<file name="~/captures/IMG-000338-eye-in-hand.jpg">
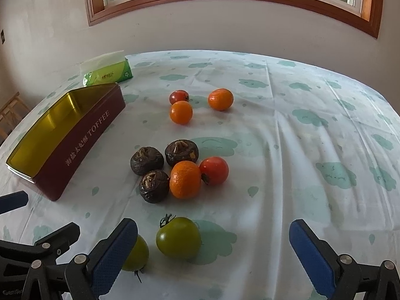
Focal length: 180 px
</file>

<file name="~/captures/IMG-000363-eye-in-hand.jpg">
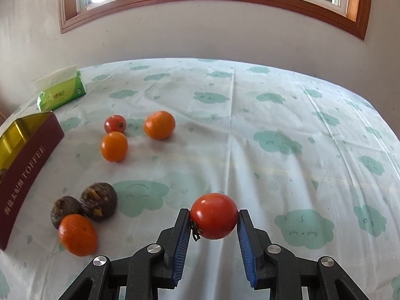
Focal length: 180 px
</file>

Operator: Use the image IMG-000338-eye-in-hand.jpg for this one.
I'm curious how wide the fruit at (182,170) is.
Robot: Close to 29 millimetres.
